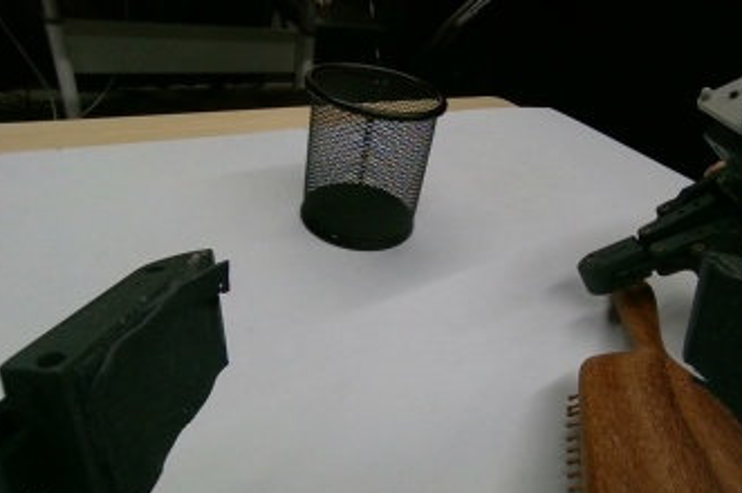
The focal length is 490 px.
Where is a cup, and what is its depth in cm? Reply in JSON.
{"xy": [379, 193], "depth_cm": 30.9}
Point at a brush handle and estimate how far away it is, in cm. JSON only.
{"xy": [675, 476], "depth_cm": 18.2}
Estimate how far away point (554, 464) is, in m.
0.231
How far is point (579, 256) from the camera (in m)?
0.389
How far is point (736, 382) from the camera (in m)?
0.086
